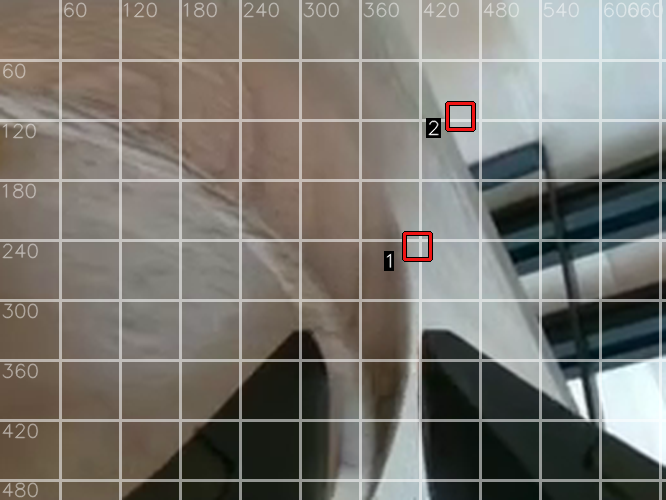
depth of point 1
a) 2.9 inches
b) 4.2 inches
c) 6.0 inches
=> c) 6.0 inches
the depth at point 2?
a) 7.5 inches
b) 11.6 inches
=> b) 11.6 inches
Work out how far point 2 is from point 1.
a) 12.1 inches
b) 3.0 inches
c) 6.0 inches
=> c) 6.0 inches
